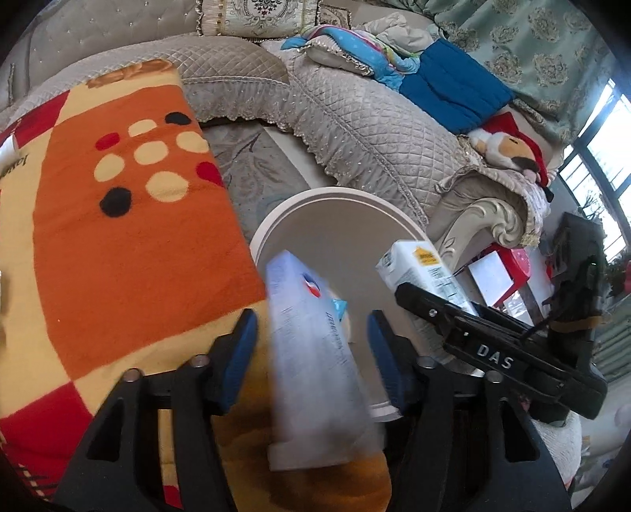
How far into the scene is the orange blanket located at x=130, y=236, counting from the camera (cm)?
It's roughly 12.3 cm from the lens.

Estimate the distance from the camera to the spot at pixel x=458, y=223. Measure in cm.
I'd estimate 53.6 cm.

